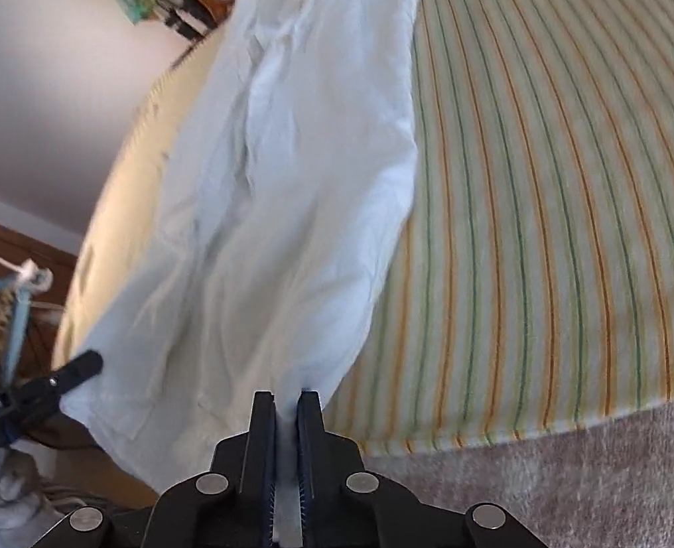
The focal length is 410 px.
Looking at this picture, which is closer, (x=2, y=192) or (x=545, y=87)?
(x=545, y=87)

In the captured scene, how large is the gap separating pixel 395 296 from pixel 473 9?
171 millimetres

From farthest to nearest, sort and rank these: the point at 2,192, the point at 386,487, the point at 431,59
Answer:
the point at 2,192
the point at 431,59
the point at 386,487

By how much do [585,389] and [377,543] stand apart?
0.09 meters

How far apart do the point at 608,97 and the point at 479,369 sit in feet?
0.40

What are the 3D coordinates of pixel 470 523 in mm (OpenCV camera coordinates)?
(27, 46, 62)

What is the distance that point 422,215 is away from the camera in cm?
17.2

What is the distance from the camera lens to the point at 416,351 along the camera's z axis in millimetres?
155

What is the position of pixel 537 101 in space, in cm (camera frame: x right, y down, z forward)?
(8.9, -7.5, 14.9)

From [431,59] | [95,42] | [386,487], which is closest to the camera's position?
[386,487]

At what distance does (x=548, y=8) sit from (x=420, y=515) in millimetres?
224

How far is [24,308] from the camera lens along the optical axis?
27.19 inches

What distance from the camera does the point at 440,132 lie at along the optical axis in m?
0.18

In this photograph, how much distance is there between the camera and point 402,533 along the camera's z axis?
0.06 meters

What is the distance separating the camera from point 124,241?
1.317ft

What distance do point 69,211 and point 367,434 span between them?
156.0 centimetres

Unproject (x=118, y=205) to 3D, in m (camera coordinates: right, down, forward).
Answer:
(-0.284, -0.094, 0.470)

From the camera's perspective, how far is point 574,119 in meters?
0.14

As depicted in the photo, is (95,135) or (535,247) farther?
(95,135)

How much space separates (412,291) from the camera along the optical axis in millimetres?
165

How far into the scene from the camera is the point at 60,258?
139.0cm

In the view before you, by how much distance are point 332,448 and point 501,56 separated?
0.19 m

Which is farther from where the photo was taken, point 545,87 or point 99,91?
point 99,91
